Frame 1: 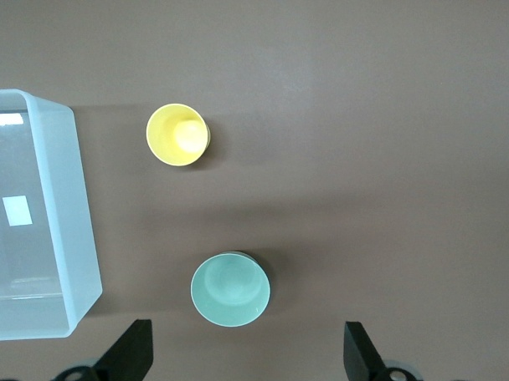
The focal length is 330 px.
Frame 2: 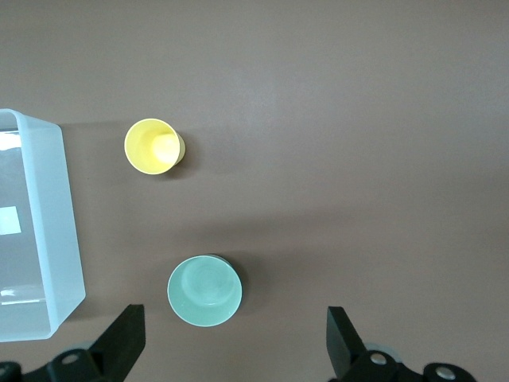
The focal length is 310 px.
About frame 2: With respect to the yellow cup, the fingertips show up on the right side of the frame.
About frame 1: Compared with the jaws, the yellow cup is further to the left in the image.
